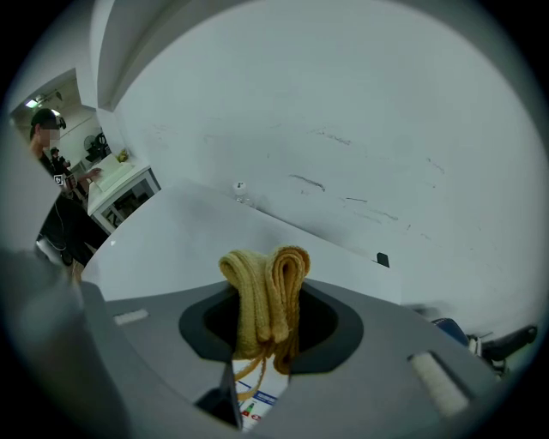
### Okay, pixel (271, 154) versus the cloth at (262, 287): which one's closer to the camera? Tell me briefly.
Pretty sure it's the cloth at (262, 287).

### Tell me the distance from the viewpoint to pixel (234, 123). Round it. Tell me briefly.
0.25 metres or so.

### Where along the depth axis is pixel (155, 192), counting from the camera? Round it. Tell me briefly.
I'd estimate 0.91 metres.

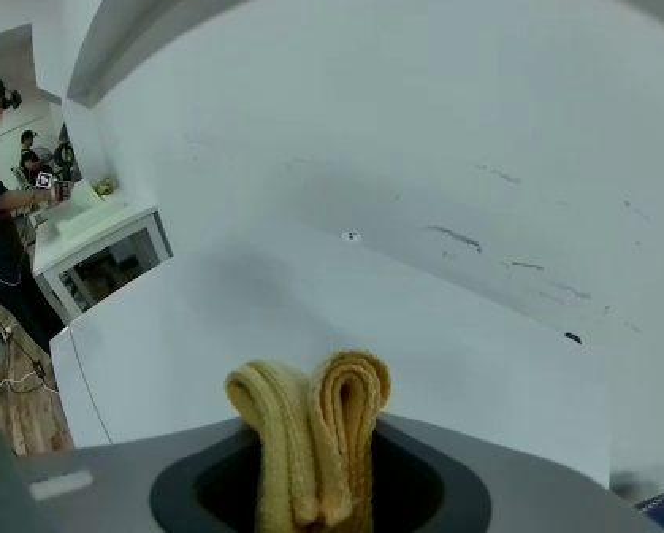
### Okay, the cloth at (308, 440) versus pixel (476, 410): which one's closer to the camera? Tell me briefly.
Pretty sure it's the cloth at (308, 440).

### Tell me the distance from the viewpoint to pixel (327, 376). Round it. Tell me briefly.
0.07 metres or so.

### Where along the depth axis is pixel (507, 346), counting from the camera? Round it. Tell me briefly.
I'd estimate 0.16 metres.

